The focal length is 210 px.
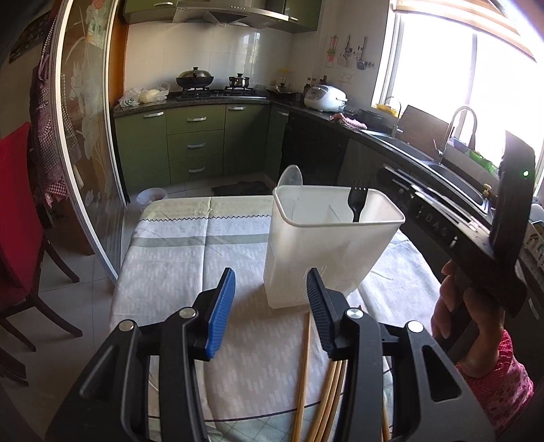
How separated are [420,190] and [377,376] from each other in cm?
16.0

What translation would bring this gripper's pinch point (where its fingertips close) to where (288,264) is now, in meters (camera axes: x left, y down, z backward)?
(-0.018, 0.007, -0.073)

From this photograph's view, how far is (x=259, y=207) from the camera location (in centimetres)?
45.0

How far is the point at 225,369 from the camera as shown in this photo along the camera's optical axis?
19.7 centimetres

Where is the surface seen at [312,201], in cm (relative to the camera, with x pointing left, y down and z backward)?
(-4.7, -2.3, -22.9)

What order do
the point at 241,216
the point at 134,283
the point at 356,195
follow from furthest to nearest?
1. the point at 241,216
2. the point at 134,283
3. the point at 356,195

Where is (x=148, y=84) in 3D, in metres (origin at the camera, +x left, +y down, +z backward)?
(1.119, -1.269, -1.356)

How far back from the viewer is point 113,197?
1115 millimetres

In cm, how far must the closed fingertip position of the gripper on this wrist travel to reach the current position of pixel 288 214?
10.4

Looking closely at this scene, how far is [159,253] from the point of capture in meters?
0.317

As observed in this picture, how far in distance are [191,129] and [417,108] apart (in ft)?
5.497

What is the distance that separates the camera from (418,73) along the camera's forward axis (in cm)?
96.3

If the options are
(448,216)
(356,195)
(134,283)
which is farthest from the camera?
(134,283)

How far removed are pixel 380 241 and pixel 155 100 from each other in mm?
1800

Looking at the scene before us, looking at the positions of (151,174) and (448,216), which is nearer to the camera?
(448,216)

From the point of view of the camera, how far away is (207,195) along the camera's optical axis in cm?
172.6

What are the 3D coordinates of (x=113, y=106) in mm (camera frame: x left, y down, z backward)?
(1230, -910, -1105)

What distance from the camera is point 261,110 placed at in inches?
62.17

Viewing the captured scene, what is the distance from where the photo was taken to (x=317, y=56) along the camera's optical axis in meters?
1.544

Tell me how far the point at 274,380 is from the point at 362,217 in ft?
0.765

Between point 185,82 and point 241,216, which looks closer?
point 241,216

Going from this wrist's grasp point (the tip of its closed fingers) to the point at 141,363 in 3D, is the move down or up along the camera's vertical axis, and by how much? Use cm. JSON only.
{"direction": "down", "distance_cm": 2.1}

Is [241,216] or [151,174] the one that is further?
[151,174]

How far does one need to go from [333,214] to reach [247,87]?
1887mm

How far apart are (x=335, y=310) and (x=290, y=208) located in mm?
146

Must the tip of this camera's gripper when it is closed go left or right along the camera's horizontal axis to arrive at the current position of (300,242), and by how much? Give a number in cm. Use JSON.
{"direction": "right", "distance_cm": 2.7}

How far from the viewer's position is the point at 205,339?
0.230ft
